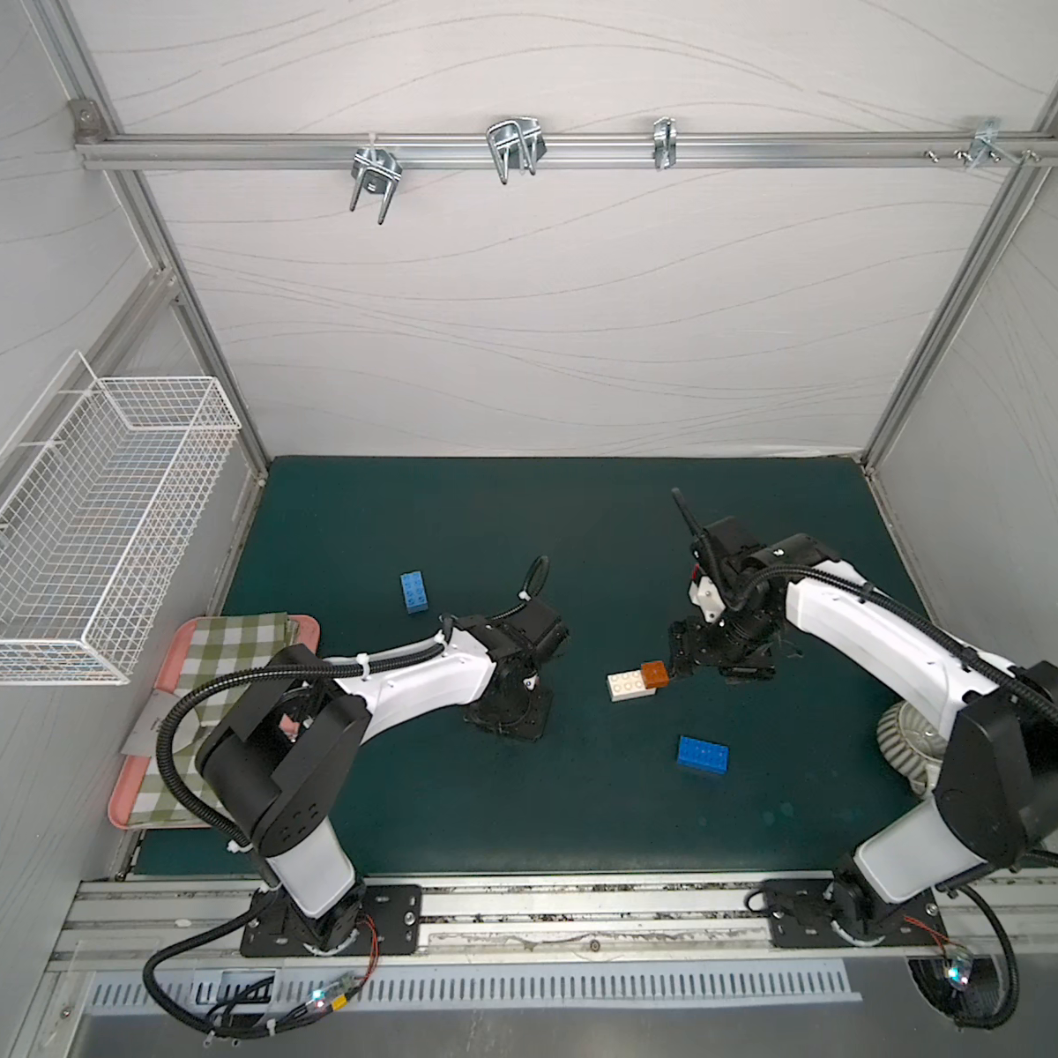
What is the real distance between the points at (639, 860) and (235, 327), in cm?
98.3
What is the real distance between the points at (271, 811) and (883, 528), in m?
1.08
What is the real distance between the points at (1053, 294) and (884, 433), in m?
0.38
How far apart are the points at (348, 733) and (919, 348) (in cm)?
108.9
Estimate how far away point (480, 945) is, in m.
0.74
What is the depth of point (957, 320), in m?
1.02
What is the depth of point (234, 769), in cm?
46.9
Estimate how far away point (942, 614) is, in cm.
108.6
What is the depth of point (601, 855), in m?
0.80
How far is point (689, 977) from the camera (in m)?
0.72
